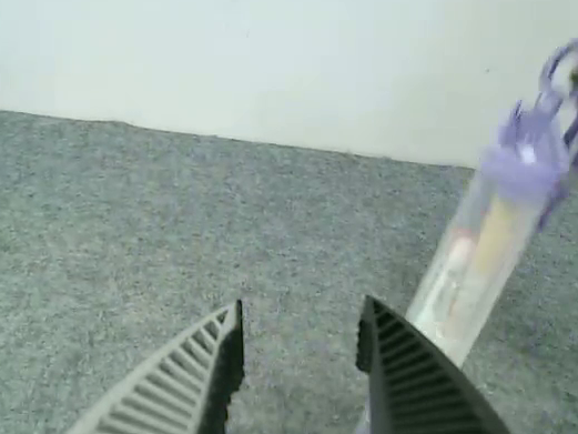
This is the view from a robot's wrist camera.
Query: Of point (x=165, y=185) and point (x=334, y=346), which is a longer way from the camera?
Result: point (x=165, y=185)
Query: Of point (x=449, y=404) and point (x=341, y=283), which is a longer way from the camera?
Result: point (x=341, y=283)
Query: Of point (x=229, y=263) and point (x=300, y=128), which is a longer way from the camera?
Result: point (x=300, y=128)
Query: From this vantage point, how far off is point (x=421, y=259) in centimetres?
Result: 50.9 cm
